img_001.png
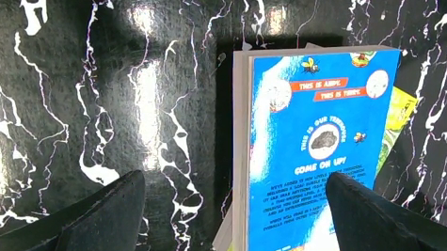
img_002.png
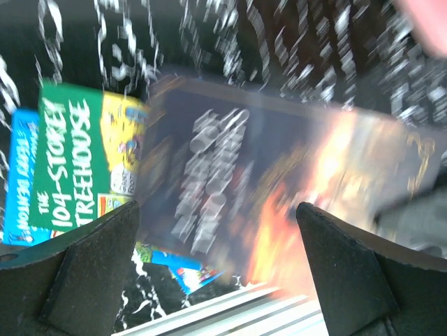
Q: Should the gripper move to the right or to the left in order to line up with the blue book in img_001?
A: Right
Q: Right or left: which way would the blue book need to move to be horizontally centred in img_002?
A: Right
